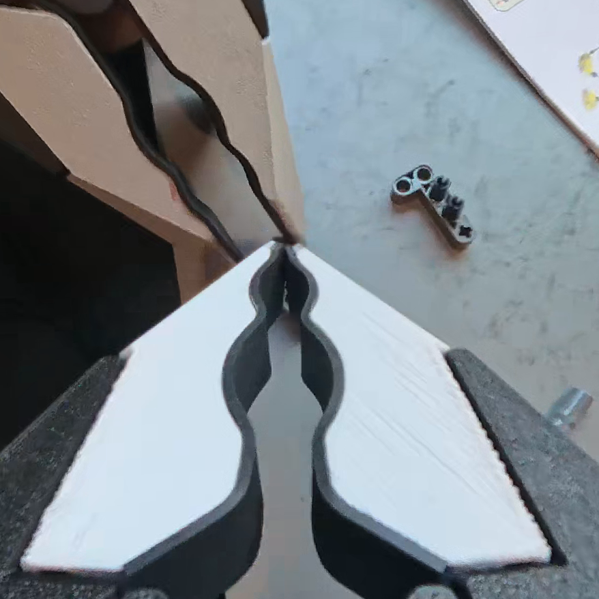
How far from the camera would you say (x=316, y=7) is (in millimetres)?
213

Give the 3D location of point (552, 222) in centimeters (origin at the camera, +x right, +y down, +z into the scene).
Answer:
(8.5, -2.6, 18.7)

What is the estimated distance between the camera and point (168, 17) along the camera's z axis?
0.464ft

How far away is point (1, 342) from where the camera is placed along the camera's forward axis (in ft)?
0.97

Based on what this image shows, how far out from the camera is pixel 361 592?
0.07 metres

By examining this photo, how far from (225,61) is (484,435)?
11.7 centimetres

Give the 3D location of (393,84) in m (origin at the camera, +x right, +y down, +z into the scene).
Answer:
(0.034, -0.078, 0.203)

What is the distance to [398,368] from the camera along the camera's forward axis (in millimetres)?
94

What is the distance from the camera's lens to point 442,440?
0.08 meters

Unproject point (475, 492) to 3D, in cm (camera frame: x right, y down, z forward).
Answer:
(2.3, 2.6, 7.3)

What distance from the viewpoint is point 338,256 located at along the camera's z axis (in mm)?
188

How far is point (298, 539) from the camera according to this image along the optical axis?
0.546 feet

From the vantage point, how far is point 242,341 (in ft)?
0.33
